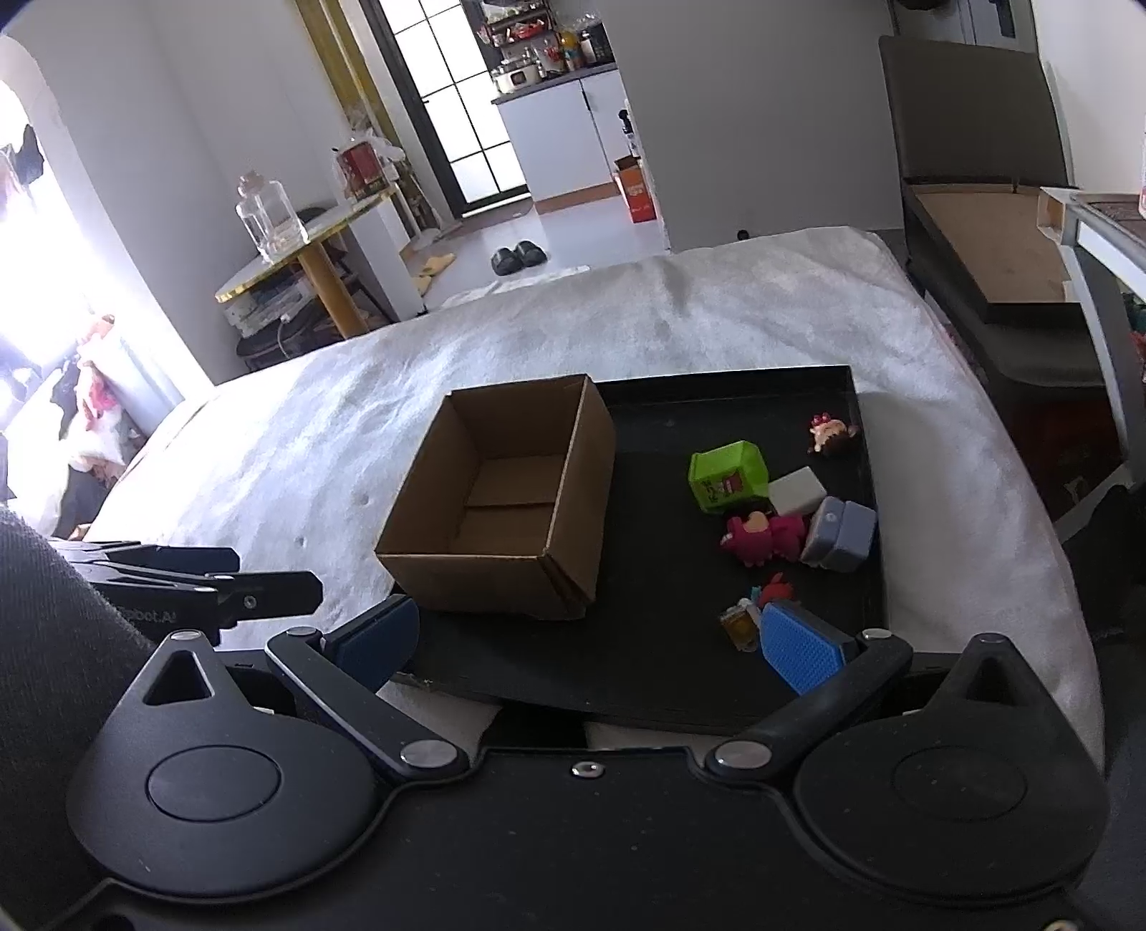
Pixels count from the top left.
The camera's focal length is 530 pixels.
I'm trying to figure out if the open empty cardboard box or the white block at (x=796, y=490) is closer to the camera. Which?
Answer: The white block.
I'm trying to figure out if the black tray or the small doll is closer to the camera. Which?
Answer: The black tray.
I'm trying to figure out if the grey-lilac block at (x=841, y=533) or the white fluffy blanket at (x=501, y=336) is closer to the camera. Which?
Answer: The grey-lilac block.
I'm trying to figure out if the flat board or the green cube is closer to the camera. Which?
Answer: The green cube.
